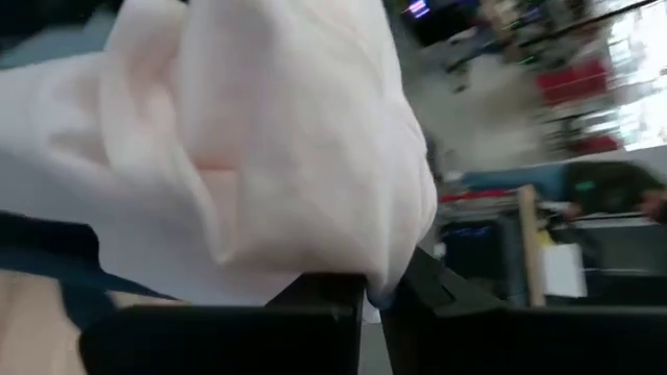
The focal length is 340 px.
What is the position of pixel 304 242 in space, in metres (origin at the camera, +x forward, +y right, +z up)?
(0.085, -0.007, -0.013)

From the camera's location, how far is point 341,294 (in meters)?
0.06

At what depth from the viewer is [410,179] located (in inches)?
3.39

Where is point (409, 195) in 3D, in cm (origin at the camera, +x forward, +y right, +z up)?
(8.5, 2.0, -0.2)

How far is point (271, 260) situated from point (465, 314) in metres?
0.05

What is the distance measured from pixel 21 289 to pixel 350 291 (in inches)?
15.42

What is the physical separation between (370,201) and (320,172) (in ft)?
0.05

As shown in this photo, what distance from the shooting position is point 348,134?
0.09 m

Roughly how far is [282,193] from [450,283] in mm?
45

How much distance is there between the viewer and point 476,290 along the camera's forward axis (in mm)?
65

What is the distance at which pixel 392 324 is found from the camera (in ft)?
0.27

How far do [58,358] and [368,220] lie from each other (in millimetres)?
401

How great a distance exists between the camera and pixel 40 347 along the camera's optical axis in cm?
31.7

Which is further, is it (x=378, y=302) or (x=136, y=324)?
(x=378, y=302)

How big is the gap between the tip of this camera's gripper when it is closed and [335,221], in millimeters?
30

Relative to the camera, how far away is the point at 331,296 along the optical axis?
6.1cm

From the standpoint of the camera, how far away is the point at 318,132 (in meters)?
0.09

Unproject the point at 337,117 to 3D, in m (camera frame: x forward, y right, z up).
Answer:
(0.086, 0.002, 0.018)

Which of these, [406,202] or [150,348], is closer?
[150,348]

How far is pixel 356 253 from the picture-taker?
0.08m

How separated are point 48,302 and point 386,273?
389 mm

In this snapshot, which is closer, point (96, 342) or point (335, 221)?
point (96, 342)

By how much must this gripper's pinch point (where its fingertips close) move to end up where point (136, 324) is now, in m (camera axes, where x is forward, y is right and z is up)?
(-0.076, -0.030, 0.005)
